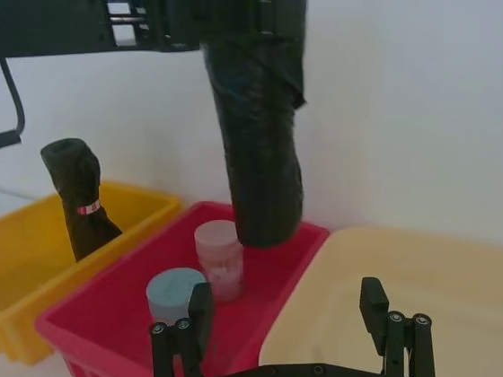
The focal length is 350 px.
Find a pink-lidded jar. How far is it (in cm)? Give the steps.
Position in the image: (220, 250)
Opposite edges: (210, 221), (235, 297)
Apparent span = sqrt((235 - 210)^2 + (297 - 221)^2) = 80 px
True span ≈ 8.8 cm
Depth = focal length * true span / apparent span = 350 * 8.8 / 80 = 38.5 cm
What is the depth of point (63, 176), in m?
0.367
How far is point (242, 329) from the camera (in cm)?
36.0
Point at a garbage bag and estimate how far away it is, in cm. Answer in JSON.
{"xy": [256, 75], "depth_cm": 16.7}
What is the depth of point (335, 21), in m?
0.322
